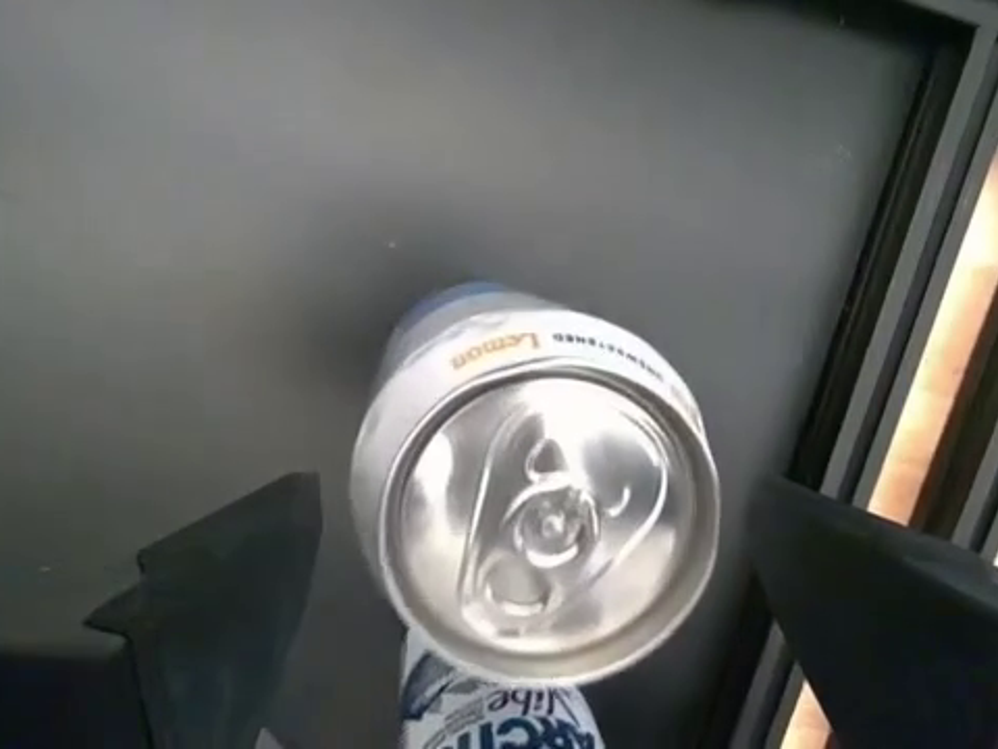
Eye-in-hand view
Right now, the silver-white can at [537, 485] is 2 mm from the gripper tips.
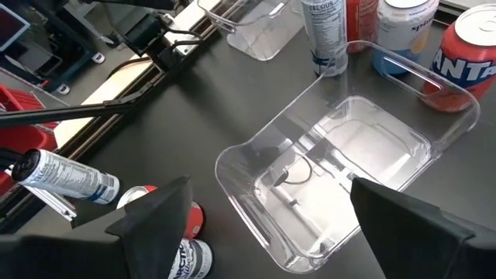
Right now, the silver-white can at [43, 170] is 418 mm from the gripper tips.
